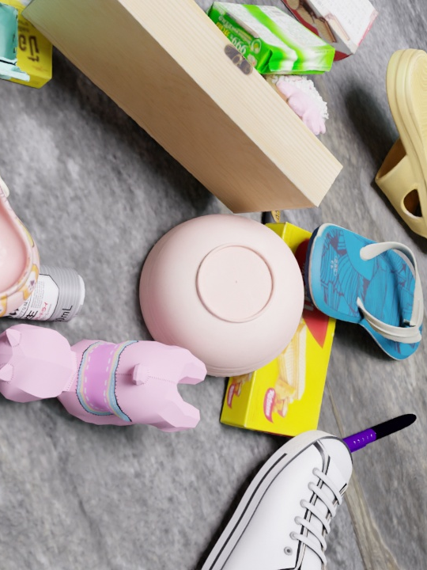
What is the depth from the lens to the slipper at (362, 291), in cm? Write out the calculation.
Opposite edges: (395, 242), (395, 360)
True size across the view ~ 12.3 cm
Apparent size = 360 - 242 = 118 px
Focal length ~ 730 px
Distance from the camera = focal length * true size / apparent size = 730 * 12.3 / 118 = 76.1 cm
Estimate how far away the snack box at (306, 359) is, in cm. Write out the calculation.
Opposite edges: (305, 229), (266, 433)
True size across the view ~ 20.4 cm
Apparent size = sqrt((305 - 266)**2 + (433 - 229)**2) = 208 px
Distance from the camera = focal length * true size / apparent size = 730 * 20.4 / 208 = 71.6 cm
